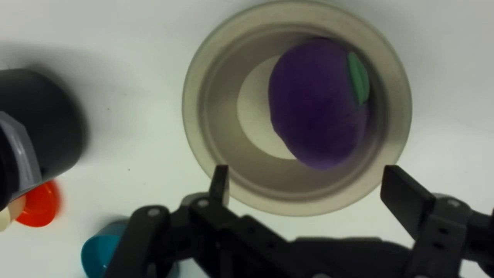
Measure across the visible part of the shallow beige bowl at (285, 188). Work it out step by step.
Real size: about 16.2 cm
Edge pixels: (183, 108), (411, 108)
Size in the image = 411 - 183 = 228 px
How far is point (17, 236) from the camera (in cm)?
38.9
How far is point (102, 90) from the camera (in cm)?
26.8
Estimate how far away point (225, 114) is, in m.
0.237
